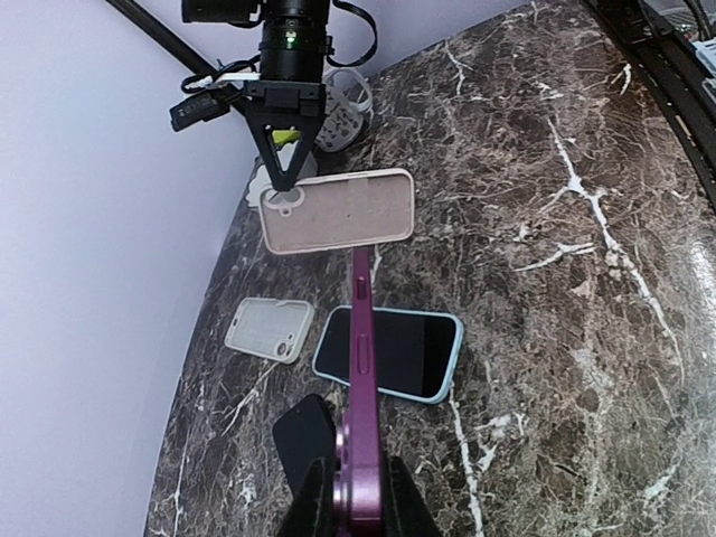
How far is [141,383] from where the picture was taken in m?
0.55

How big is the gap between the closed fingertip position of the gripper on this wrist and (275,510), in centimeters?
30.7

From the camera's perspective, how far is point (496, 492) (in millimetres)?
222

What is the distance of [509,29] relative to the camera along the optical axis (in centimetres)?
47.1

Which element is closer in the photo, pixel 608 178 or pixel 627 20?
pixel 608 178

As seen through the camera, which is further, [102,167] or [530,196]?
[102,167]

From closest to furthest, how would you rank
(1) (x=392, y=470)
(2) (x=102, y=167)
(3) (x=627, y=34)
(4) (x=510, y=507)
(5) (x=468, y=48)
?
(1) (x=392, y=470)
(4) (x=510, y=507)
(3) (x=627, y=34)
(5) (x=468, y=48)
(2) (x=102, y=167)

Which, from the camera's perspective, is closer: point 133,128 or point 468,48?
point 468,48

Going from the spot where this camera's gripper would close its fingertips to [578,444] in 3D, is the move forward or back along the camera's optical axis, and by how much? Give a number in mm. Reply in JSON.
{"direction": "forward", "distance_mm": 111}

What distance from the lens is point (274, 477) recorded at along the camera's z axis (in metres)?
0.35

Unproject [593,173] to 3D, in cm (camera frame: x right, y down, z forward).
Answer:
(21.8, -8.5, 28.7)

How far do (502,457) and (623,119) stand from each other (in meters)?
0.32

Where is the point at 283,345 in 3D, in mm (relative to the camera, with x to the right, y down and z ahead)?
(-76, 87, 438)

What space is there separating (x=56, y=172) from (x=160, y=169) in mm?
209

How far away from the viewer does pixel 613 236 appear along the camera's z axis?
0.25 metres

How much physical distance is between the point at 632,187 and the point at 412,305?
228 mm

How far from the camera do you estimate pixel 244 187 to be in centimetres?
82.0

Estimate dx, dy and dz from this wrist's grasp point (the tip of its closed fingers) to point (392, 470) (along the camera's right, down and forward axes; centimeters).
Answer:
(0.7, -0.9, -1.4)

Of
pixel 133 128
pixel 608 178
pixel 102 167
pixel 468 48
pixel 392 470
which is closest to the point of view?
pixel 392 470

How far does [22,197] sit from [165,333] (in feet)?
1.10

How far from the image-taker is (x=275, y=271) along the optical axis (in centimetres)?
53.3

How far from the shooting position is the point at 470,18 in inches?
23.25

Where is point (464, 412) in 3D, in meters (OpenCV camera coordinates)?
(0.088, 0.108, 0.269)

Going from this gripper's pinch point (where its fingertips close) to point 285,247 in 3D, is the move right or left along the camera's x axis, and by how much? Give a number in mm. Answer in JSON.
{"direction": "left", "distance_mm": 66}

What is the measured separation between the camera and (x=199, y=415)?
19.08 inches

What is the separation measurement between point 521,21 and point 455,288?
453mm

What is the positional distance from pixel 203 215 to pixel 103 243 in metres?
0.22
